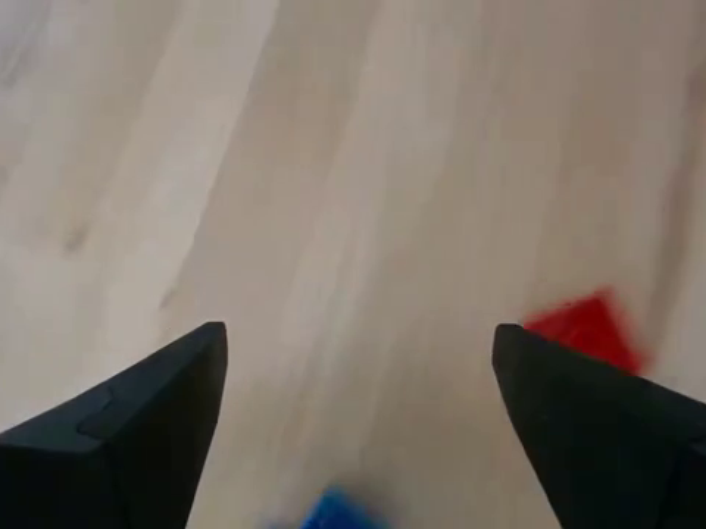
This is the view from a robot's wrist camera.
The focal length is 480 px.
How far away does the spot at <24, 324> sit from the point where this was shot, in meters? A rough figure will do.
0.19 m
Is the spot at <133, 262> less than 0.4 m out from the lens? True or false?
true
